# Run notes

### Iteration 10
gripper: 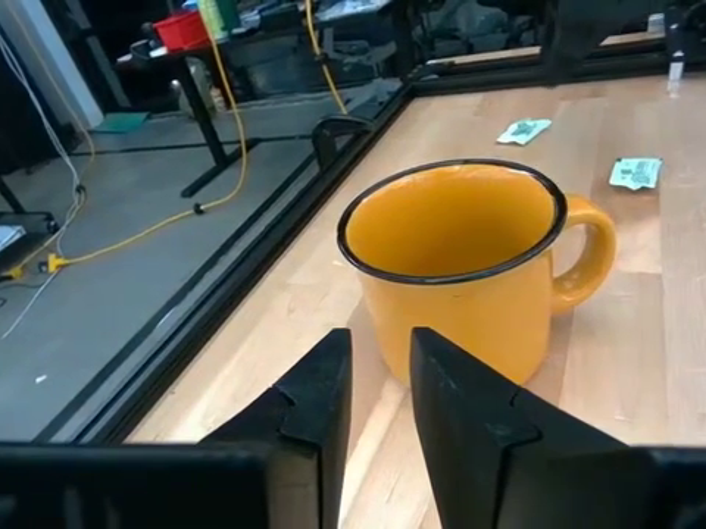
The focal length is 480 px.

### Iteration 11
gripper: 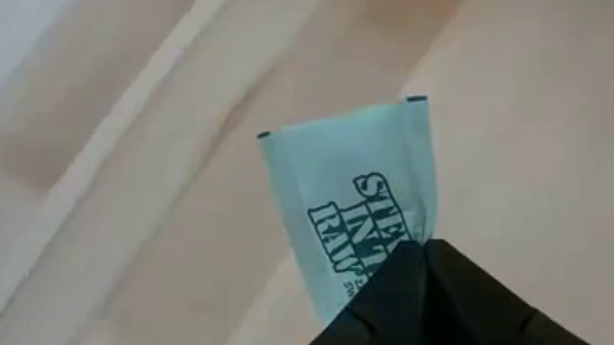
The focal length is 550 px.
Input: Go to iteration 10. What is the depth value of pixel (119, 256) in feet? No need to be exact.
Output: Roughly 8 feet.
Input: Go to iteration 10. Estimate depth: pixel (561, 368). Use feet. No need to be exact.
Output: Pixel (561, 368) sits about 1 foot away.
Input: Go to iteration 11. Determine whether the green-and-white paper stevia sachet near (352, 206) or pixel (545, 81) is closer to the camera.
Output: Should be the green-and-white paper stevia sachet near (352, 206).
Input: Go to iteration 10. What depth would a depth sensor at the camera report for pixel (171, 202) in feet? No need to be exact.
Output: Its depth is about 10 feet.
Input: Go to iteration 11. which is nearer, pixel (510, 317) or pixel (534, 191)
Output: Should be pixel (510, 317).
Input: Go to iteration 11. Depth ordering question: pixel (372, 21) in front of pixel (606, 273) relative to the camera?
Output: no
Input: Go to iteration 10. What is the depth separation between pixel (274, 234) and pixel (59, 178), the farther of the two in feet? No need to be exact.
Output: By about 11 feet.
